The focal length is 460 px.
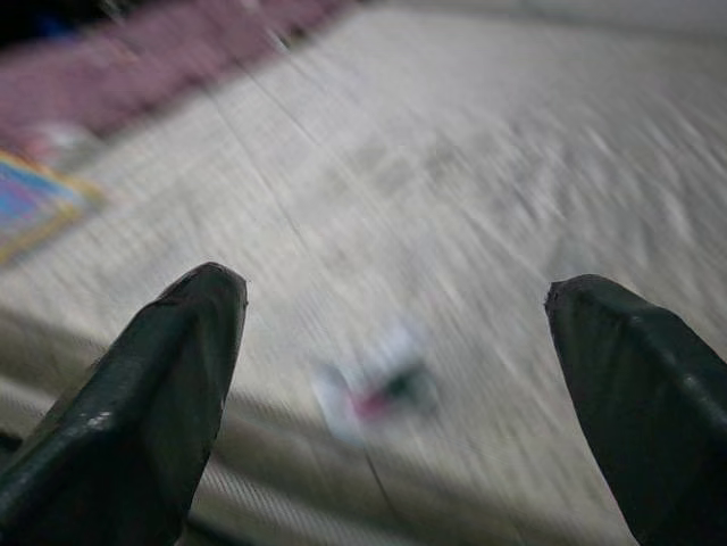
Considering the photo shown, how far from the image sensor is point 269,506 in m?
0.361

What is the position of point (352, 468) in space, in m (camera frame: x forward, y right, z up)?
(0.321, -0.007, -0.137)

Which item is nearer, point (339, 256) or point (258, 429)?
point (258, 429)

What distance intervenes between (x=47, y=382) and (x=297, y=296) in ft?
0.768

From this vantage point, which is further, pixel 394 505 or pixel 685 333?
pixel 394 505

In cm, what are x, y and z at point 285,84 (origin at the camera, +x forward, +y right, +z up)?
(88.2, -14.7, 35.3)

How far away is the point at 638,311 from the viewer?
0.249 ft

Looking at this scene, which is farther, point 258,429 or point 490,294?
point 490,294

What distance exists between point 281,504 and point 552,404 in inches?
8.62

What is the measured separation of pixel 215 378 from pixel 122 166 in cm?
66.0

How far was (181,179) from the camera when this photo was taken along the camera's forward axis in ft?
2.007

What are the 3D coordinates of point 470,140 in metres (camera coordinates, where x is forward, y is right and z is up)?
(0.697, 0.164, 0.195)

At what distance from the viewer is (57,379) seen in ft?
1.333

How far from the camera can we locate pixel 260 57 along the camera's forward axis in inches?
37.93

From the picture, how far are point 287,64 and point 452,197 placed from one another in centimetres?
59.9

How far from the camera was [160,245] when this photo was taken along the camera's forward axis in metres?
0.501

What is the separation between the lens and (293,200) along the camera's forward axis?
566 mm

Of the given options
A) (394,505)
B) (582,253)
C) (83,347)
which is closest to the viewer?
(394,505)

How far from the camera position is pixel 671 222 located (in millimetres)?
536

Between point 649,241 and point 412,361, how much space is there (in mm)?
323

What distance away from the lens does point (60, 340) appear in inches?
15.94

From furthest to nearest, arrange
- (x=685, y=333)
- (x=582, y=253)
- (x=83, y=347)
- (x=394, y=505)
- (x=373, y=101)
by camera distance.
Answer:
(x=373, y=101), (x=582, y=253), (x=83, y=347), (x=394, y=505), (x=685, y=333)

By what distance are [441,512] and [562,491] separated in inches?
3.12
